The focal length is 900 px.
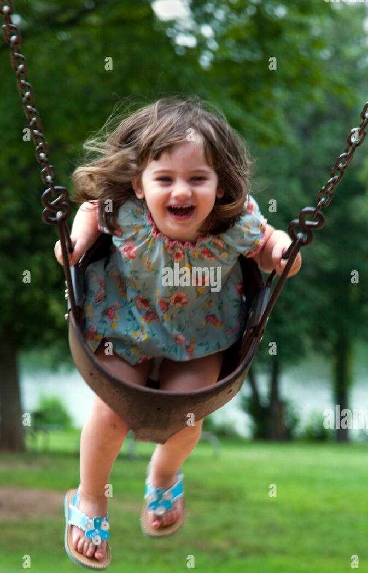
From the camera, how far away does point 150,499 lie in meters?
2.80

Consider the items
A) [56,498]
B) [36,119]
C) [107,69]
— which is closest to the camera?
[36,119]

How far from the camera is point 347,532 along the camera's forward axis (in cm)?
1054

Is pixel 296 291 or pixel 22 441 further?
pixel 296 291

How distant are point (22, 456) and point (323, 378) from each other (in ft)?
49.8

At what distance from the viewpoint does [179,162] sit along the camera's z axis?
92.2 inches

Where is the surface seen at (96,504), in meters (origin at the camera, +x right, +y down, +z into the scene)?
(-0.26, 0.64, 2.62)

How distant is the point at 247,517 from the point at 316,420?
451 inches

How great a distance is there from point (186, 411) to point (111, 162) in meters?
0.72

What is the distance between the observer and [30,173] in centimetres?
1096

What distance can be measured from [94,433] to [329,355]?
65.5ft

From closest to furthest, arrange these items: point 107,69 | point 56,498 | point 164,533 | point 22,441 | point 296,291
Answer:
point 164,533 < point 107,69 < point 56,498 < point 22,441 < point 296,291

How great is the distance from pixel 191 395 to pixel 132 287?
1.43 ft

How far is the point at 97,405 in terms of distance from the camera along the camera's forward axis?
2.53 meters

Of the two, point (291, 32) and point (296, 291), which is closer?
point (291, 32)

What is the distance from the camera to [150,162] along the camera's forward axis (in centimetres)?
238

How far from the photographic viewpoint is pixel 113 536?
387 inches

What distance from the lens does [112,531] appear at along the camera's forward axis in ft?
32.5

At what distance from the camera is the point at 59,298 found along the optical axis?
1373 centimetres

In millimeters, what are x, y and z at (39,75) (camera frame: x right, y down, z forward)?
(-1339, -1953, 8354)

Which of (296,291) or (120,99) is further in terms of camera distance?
(296,291)

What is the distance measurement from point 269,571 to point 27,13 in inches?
236

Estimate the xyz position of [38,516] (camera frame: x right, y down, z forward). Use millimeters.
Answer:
(-1630, 2580, 9999)
